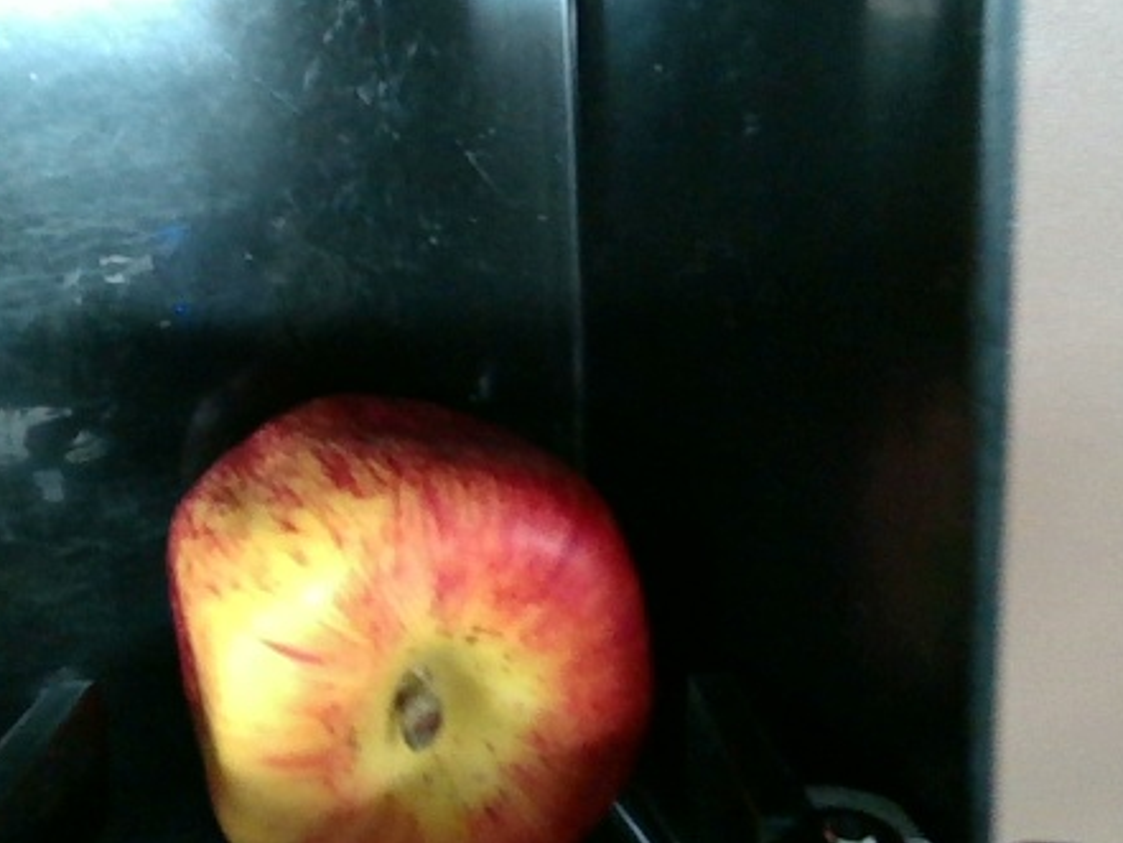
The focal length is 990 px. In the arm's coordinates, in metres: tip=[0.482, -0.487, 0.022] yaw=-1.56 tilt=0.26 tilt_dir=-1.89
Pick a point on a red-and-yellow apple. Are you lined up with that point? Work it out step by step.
Red-and-yellow apple: at (406, 650)
Where the gripper would land: (401, 700)
Error right in the picture ≈ -0.005 m
Error up in the picture ≈ 0.024 m
Picture right, in the arm's axes = (cos(yaw), sin(yaw)) = (cos(-1.56), sin(-1.56)) = (0.011, -1.000)
Picture up, in the arm's axes = (-sin(yaw), cos(yaw)) = (1.000, 0.011)
Move = error right × picture right + error up × picture up = -0.005 × (0.011, -1.000) + 0.024 × (1.000, 0.011) = (0.024, 0.005) m
New position = tip + move = (0.482, -0.487) + (0.024, 0.005) = (0.506, -0.482) m
Distance to move = √(0.024² + 0.005²) = 0.025 m
Lined up (within 0.02 m)? 0.025 ≥ 0.02, so no
